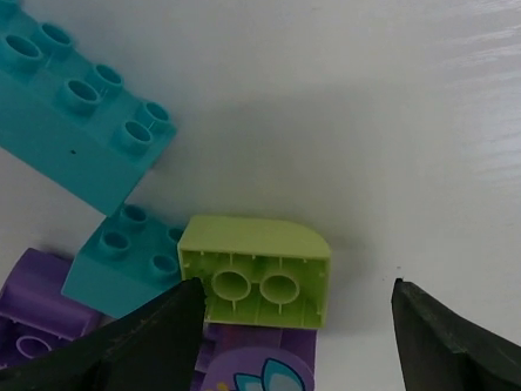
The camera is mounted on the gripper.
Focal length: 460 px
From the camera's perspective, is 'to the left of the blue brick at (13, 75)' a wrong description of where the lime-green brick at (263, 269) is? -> Yes.
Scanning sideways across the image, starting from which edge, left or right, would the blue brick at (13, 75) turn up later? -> Right.
